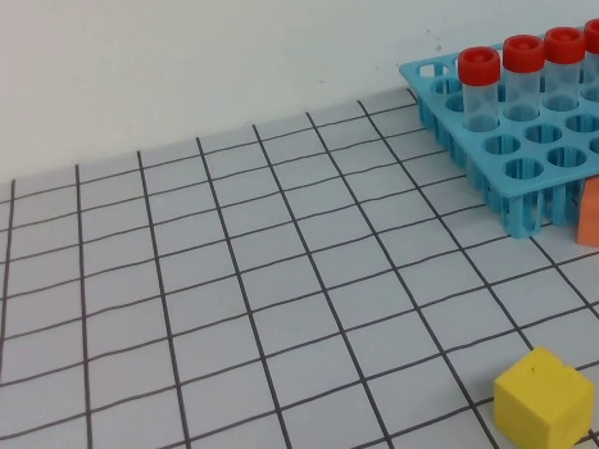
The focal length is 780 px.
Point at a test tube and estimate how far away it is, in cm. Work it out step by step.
Position in the image: (480, 67)
Opposite edges: (479, 48), (479, 131)
Apparent size = 131 − 48 = 83 px
Physical size ≈ 5.7 cm
Distance from the camera = focal length × physical size / apparent size = 780 × 5.7 / 83 = 53.6 cm
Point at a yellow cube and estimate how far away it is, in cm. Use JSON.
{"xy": [543, 398], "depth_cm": 36.1}
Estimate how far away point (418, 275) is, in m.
0.48
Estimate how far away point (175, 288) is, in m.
0.48
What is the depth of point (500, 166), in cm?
50.0
